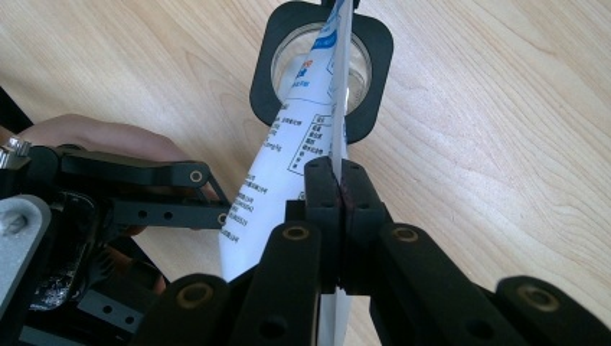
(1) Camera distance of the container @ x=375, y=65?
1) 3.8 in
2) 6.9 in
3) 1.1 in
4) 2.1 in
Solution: 2) 6.9 in
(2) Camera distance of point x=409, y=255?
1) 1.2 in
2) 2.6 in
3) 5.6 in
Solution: 2) 2.6 in
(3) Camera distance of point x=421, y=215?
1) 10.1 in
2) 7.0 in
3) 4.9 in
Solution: 1) 10.1 in
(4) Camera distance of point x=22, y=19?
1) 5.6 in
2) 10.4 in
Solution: 2) 10.4 in
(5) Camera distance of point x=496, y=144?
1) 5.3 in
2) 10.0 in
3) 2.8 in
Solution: 2) 10.0 in
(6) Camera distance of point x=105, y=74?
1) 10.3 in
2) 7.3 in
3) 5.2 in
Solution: 1) 10.3 in
